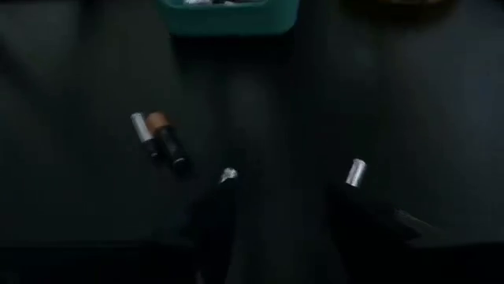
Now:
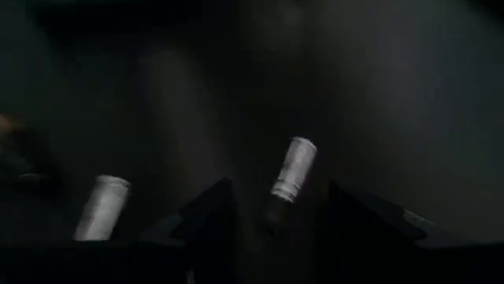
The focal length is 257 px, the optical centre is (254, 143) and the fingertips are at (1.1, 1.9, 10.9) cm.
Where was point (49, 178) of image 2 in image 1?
[187, 160]
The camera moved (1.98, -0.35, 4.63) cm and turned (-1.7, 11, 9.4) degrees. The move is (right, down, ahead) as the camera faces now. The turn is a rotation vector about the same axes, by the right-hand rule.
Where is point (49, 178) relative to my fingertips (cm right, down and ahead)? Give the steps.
Same point in image 1: (187, 160)
Lens distortion: small
Without the rotation = (187, 160) rotated by (1.7, -11, -9.4) degrees = (135, 169)
Shift in x = 135 - 49 = 86 px
Pixels from centre = 135 - 254 = -119 px
Depth = (focal length * move right - pixels from centre * move ahead) / shift = (257 * 1.98 - (-119) * 4.63) / 86 = (508.86 - (-550.97)) / 86 = 1059.83 / 86 = 12.3 cm
Right of the camera ≈ -10.0 cm
Down from the camera ≈ 1.7 cm
Offset = (right, down, depth) - fingertips = (-10.0, 1.7, 12.3) - (1.1, 1.9, 10.9) = (-11.1, -0.2, 1.4) cm
Between the fingers? no
